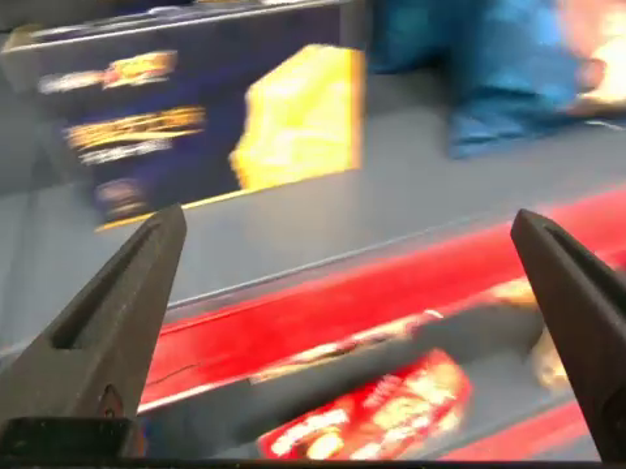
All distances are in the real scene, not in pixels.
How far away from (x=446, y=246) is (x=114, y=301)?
20.3 cm

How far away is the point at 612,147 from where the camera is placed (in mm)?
299

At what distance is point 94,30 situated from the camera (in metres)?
0.206

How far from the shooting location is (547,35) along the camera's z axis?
0.859 feet

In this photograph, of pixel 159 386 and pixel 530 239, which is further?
pixel 159 386

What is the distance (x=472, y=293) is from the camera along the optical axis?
262 millimetres

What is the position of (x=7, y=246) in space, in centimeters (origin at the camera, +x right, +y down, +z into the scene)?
(-18.4, 0.7, 26.0)

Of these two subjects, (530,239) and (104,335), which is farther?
(530,239)

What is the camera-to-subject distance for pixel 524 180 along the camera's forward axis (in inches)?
10.98

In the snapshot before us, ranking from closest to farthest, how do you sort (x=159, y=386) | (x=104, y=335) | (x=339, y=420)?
1. (x=104, y=335)
2. (x=159, y=386)
3. (x=339, y=420)

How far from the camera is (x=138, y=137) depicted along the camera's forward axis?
0.792ft

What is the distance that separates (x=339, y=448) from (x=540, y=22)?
431mm

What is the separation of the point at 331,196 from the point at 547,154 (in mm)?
158

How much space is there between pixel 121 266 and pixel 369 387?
46.4 centimetres

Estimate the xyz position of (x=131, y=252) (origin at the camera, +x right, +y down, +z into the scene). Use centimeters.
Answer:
(-4.3, 0.4, 10.2)

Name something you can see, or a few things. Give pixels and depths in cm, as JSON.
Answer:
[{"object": "dark blue box", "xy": [194, 111], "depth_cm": 24.4}]

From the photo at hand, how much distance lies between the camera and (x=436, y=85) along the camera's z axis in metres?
0.388

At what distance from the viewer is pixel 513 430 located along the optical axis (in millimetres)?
582
